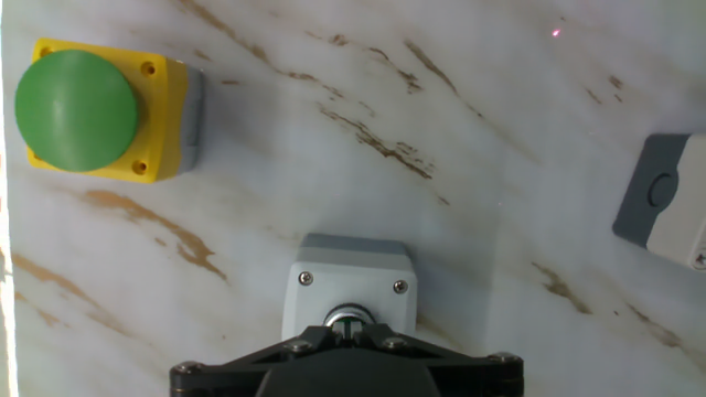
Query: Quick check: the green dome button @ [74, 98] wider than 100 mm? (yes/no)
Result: no
